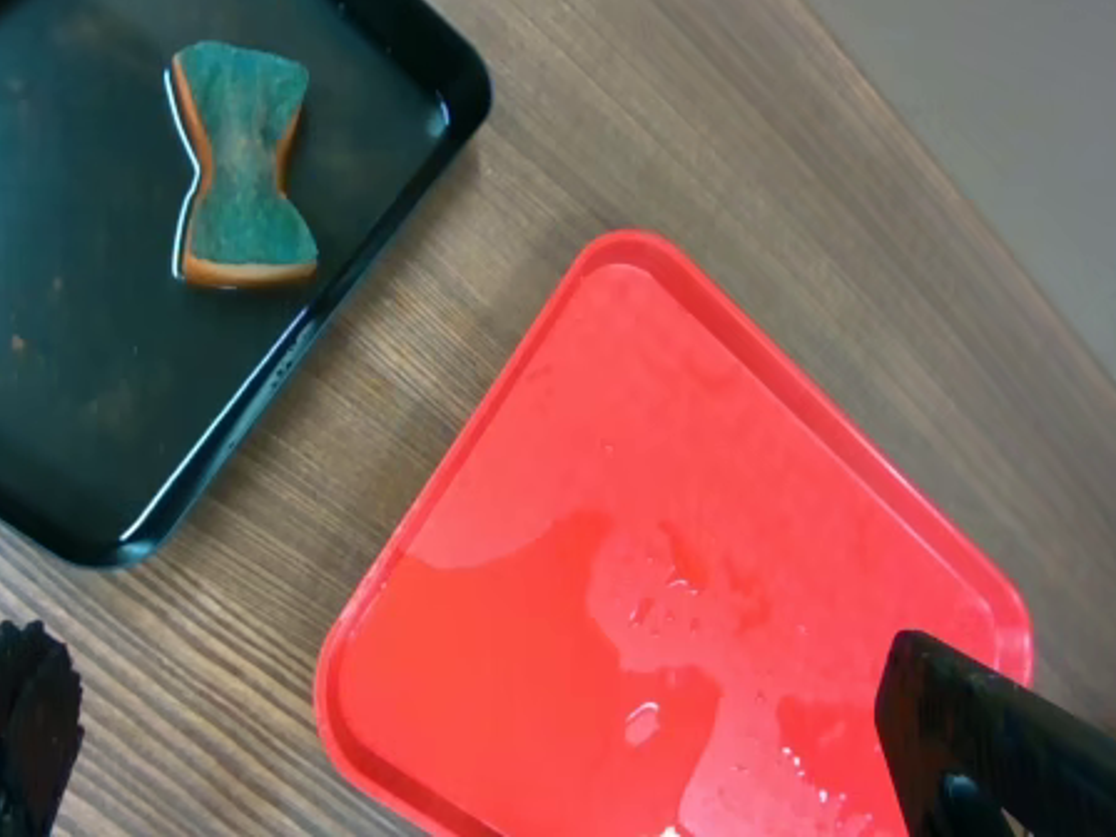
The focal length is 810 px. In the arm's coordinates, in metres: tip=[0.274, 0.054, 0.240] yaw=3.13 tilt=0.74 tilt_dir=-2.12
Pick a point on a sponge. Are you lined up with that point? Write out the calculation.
Sponge: pixel (245, 240)
Spot straight below the gripper: (205, 564)
Gap right in the image ≈ 0.004 m
Gap up in the image ≈ 0.125 m
Image right, in the arm's axes = (cos(yaw), sin(yaw)) = (cos(3.13), sin(3.13)) = (-1.000, 0.012)
Image up, in the arm's axes = (-sin(yaw), cos(yaw)) = (-0.012, -1.000)
Move = gap right · image right + gap up · image up = 0.004 · (-1.000, 0.012) + 0.125 · (-0.012, -1.000) = (-0.005, -0.125) m
Goal = tip + move = (0.274, 0.054) + (-0.005, -0.125) = (0.269, -0.071) m
Length of the move = √((-0.005)² + (-0.125)²) = 0.125 m
Lined up (within 0.02 m)? 0.125 ≥ 0.02, so no
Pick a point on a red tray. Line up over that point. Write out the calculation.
Red tray: pixel (666, 554)
Spot straight below the gripper: (205, 564)
Gap right in the image ≈ 0.225 m
Gap up in the image ≈ 0.003 m
Image right, in the arm's axes = (cos(yaw), sin(yaw)) = (cos(3.13), sin(3.13)) = (-1.000, 0.012)
Image up, in the arm's axes = (-sin(yaw), cos(yaw)) = (-0.012, -1.000)
Move = gap right · image right + gap up · image up = 0.225 · (-1.000, 0.012) + 0.003 · (-0.012, -1.000) = (-0.225, 0.000) m
Goal = tip + move = (0.274, 0.054) + (-0.225, 0.000) = (0.049, 0.054) m
Length of the move = √((-0.225)² + 0.000²) = 0.225 m
Lined up to begin with (within 0.02 m)? 0.225 ≥ 0.02, so no
